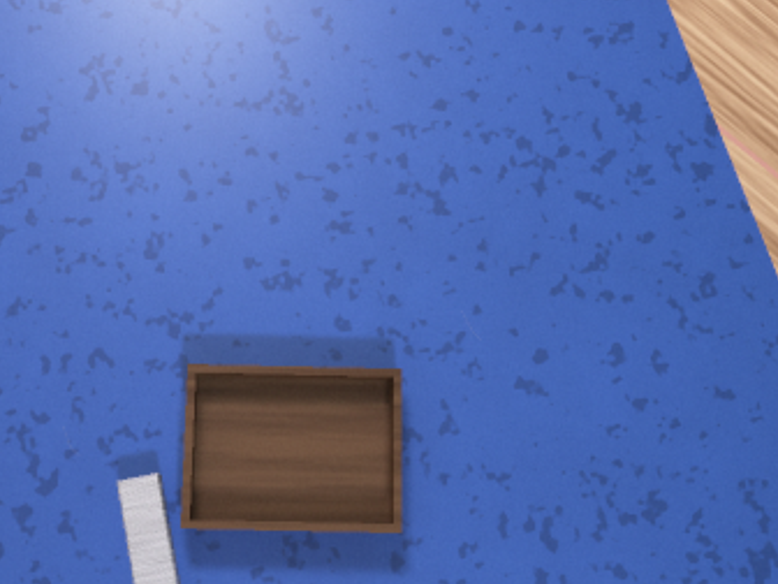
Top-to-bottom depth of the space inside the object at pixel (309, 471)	1 cm
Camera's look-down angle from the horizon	75°
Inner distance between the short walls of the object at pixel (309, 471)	8 cm
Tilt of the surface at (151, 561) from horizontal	0°
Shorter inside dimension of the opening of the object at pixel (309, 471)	6 cm
